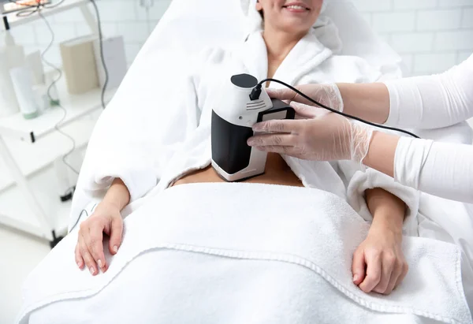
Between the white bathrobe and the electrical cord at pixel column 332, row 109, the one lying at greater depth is the white bathrobe.
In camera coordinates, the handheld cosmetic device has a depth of 1.18m.
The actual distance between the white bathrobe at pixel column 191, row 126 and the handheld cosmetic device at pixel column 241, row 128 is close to 0.28m.
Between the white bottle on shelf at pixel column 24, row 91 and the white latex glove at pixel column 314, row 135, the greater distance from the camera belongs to the white bottle on shelf.
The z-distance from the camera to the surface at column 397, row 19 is 2.26m.
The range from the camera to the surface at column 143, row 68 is 1.58m.
